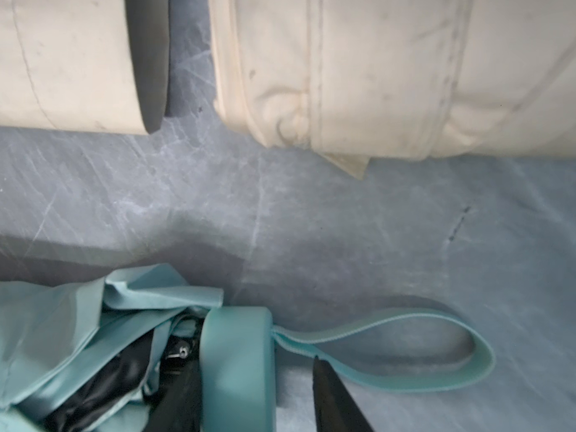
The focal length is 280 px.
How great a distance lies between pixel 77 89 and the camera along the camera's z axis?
8.6cm

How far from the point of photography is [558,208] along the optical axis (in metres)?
0.104

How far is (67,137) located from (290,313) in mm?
123

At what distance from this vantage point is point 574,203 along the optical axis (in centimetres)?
10.3

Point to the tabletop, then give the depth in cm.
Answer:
(344, 230), 11.1 cm

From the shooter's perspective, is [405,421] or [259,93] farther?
[405,421]

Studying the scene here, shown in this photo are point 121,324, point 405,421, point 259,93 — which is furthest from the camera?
point 405,421

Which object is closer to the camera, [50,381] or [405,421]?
[50,381]

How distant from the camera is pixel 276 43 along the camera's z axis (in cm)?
6.4

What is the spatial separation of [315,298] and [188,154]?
0.076 metres

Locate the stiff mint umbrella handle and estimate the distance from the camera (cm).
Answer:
(240, 383), 8.3 cm

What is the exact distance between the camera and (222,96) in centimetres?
7.3

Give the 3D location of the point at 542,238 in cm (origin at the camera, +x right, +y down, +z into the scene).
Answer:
(8.5, 0.7, 10.5)

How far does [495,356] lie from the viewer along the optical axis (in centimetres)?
11.0

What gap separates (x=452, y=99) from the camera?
0.066 m

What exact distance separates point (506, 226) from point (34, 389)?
0.523 ft

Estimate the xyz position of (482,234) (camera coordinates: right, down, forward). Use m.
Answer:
(0.067, 0.006, 0.107)

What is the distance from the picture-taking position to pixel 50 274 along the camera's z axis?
0.416ft

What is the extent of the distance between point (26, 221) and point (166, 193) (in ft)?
0.250
